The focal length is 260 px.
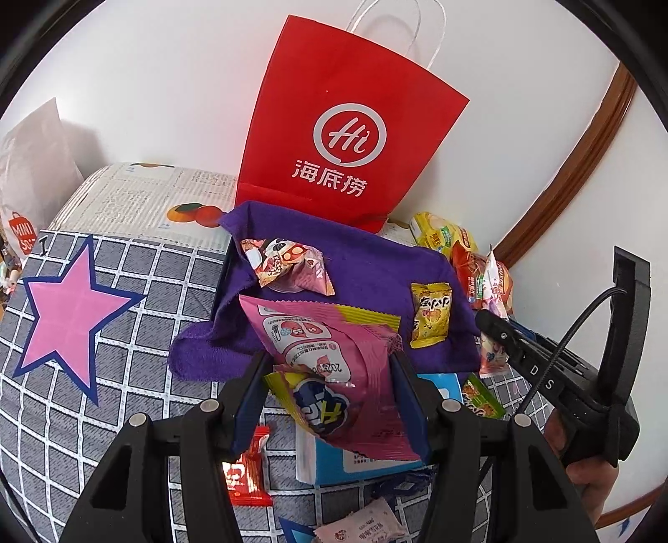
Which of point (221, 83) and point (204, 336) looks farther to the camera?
point (221, 83)

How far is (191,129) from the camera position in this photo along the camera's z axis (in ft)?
0.987

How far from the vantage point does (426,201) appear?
48.5cm

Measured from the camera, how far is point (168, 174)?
323 millimetres

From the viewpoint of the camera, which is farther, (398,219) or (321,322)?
(398,219)

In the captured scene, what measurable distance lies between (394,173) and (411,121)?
75mm

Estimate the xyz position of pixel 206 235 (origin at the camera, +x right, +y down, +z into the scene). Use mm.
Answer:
(-152, -67, 286)

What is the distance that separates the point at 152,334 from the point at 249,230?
0.545 feet

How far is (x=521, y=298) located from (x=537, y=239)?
174 mm

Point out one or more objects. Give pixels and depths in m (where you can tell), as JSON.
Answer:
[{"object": "crumpled pink pack", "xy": [288, 263], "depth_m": 0.239}, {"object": "checked bedspread", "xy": [84, 376]}, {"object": "pink wrapper", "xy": [363, 526]}, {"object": "printed carton", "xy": [362, 465], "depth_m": 0.149}, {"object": "small yellow packet", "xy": [430, 313], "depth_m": 0.297}, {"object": "red packet", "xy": [246, 472], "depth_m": 0.146}]

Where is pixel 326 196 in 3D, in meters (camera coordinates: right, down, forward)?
(-0.004, -0.124, 0.323)

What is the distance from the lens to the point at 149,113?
0.253m

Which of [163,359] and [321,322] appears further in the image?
[163,359]

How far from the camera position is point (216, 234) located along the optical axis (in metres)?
0.294

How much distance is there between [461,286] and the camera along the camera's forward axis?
0.382 metres

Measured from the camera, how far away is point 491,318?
0.180 m

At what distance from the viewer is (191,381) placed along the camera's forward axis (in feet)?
0.617

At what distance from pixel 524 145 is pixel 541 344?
1.542ft
